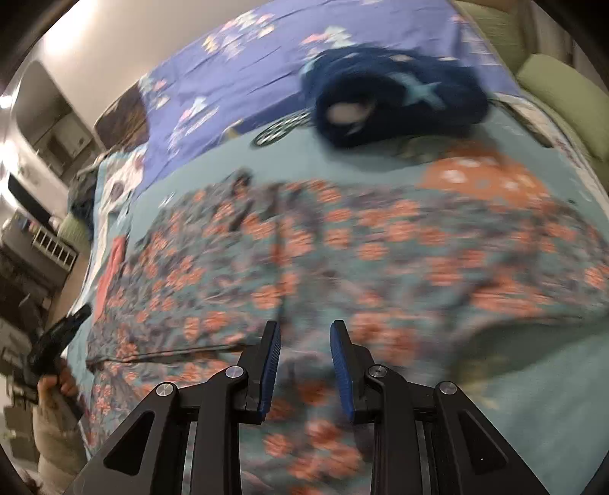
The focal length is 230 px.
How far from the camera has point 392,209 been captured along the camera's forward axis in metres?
0.170

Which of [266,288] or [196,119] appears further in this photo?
[196,119]

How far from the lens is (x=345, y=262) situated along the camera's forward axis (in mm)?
157

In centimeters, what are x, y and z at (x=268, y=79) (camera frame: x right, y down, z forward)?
(-11.8, -58.6, 55.0)

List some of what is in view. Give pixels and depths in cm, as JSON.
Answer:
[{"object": "teal floral garment", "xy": [342, 247], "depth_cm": 16.5}]

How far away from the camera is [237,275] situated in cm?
18.3

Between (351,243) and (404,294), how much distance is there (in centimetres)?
6.0

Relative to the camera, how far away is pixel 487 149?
17.4 centimetres

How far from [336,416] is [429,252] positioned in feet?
0.363

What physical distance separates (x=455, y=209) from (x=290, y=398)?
17.4 cm

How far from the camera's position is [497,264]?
0.319 ft

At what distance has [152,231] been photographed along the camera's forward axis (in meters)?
0.294

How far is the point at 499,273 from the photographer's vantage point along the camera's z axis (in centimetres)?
9.2

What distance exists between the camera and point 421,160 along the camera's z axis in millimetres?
189

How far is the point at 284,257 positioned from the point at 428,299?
0.107 m

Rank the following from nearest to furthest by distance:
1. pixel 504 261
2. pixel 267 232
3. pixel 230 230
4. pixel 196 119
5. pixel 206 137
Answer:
pixel 504 261
pixel 267 232
pixel 230 230
pixel 206 137
pixel 196 119

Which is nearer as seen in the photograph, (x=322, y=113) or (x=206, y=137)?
(x=322, y=113)

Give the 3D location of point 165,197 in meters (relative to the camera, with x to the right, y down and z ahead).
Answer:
(-0.270, -0.136, 0.377)
